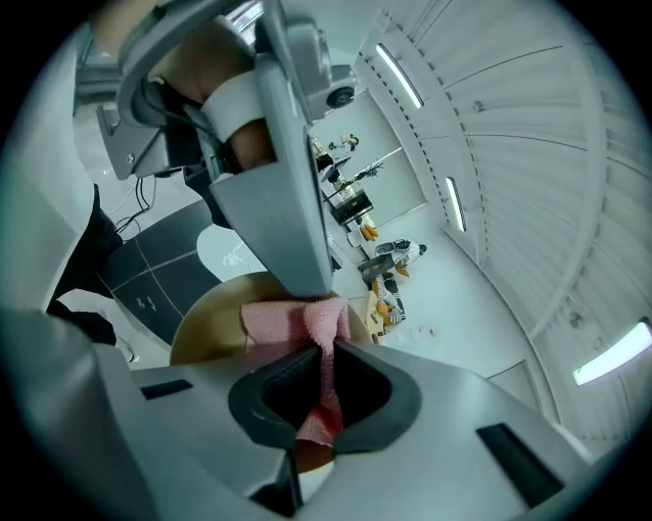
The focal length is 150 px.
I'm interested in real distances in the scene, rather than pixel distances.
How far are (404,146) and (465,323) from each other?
4.21 m

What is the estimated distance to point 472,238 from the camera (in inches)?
110.69

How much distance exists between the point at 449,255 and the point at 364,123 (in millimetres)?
4050

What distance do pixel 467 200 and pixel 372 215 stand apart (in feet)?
8.30

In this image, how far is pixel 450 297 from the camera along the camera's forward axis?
9.145ft

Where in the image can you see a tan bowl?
(202, 324)

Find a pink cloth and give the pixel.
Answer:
[277,320]

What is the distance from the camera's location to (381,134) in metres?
3.08

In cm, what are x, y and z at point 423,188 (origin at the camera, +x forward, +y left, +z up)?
(356.3, -265.0, 197.5)

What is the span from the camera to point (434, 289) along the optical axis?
3.15 m

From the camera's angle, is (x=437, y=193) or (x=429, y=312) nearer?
(x=429, y=312)

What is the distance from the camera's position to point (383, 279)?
402.7cm

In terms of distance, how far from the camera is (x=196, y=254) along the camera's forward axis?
12.07 inches

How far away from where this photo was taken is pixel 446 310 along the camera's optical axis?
2.67 m

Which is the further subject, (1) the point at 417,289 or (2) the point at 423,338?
(1) the point at 417,289

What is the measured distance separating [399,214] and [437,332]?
330.4 cm

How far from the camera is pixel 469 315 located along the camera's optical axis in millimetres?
2275

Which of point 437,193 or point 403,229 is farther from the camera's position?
point 403,229

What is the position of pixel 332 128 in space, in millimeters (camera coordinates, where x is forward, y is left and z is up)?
(3193, -151, 3338)
